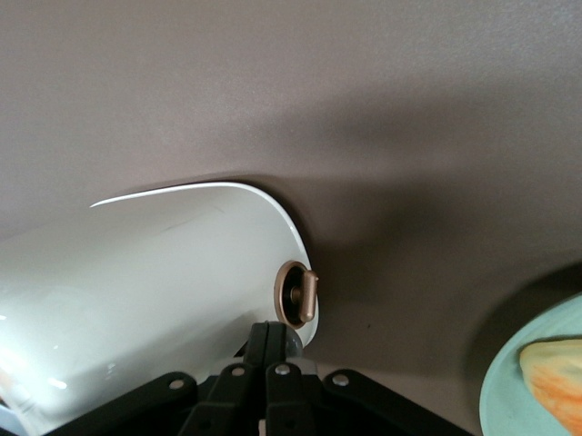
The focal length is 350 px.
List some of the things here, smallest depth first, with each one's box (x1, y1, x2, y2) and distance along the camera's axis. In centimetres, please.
1. orange bread: [519, 339, 582, 436]; 17.2 cm
2. light green plate: [479, 295, 582, 436]; 20.6 cm

